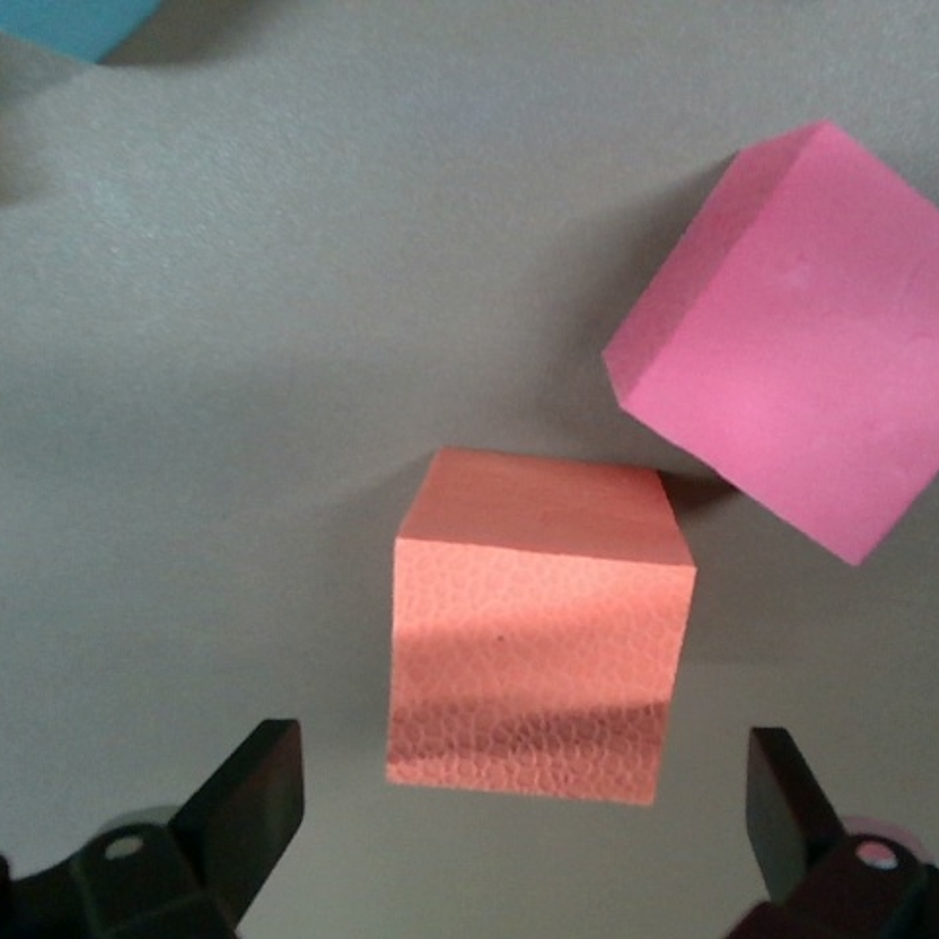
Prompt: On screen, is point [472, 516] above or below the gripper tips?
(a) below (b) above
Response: b

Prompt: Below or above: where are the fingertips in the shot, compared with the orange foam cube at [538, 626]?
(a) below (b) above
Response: a

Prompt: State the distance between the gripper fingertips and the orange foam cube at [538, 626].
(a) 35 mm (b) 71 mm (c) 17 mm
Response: a

